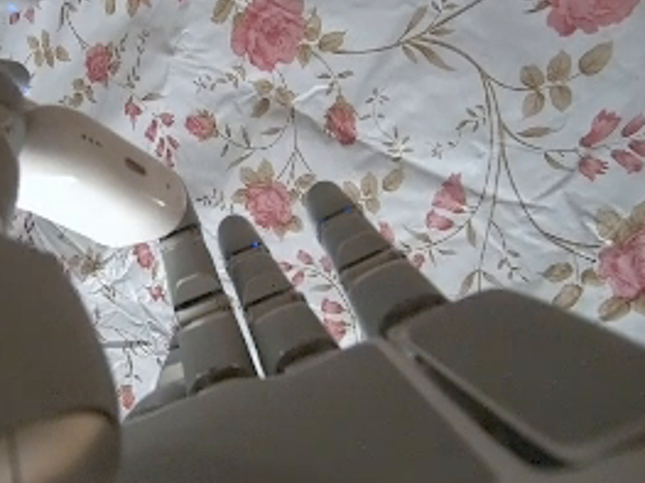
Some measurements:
1. please estimate depth for the point at <197, 310>
13.7 cm.
2. If I'm looking through this camera, how far away is the point at <526, 99>?
55.8 cm.
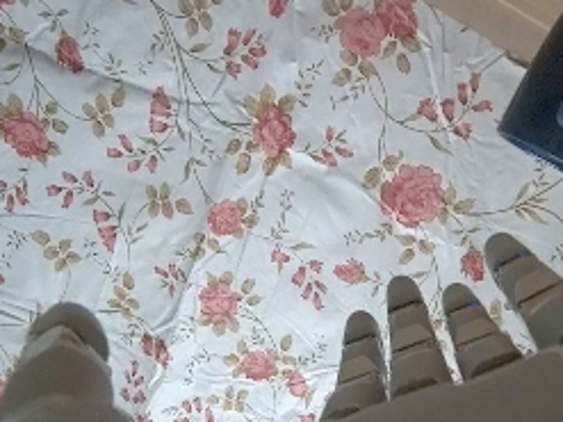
3. please estimate depth for the point at <124, 131>
71.7 cm.
4. If I'm looking through this camera, how far away is the point at <447, 274>?
67.7 cm.
